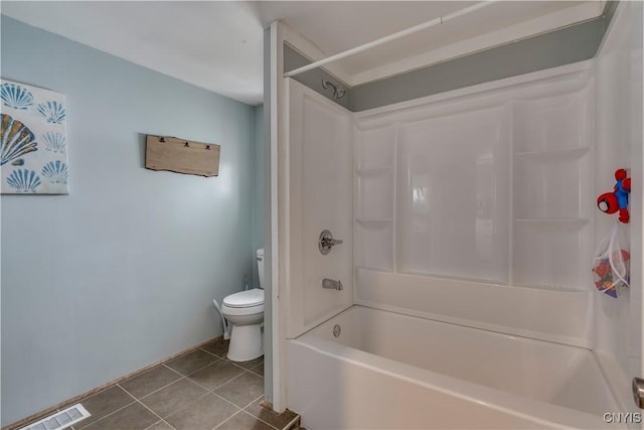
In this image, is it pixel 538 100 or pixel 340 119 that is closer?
pixel 538 100

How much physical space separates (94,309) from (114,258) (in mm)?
346

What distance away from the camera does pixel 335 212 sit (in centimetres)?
210

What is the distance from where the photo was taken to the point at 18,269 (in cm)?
160

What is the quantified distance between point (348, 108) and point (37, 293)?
2.35 m

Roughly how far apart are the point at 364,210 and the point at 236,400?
5.12 ft

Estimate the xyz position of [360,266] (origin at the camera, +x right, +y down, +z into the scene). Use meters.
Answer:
(0.31, 0.41, 2.29)

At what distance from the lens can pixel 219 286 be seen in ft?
8.87

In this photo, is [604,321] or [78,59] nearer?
[604,321]

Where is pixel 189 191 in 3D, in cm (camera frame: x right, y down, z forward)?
(-114, -20, 246)

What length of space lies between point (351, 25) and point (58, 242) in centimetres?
219

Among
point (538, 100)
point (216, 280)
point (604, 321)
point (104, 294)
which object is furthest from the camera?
point (216, 280)

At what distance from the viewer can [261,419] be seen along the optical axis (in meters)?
1.62

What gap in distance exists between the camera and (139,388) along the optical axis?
194 cm

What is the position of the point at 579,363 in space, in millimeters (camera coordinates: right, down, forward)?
(1331, 766, 1483)

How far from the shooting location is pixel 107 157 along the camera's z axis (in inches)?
76.8

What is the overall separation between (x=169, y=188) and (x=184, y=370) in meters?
1.40

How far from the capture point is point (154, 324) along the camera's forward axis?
2.22 metres

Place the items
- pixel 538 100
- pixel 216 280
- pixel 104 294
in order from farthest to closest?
pixel 216 280 → pixel 104 294 → pixel 538 100

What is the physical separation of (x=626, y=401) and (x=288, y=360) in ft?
4.69

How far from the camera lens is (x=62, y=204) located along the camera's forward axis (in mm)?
1764

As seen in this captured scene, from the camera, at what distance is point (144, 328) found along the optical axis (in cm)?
216

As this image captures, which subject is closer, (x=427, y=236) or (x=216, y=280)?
(x=427, y=236)
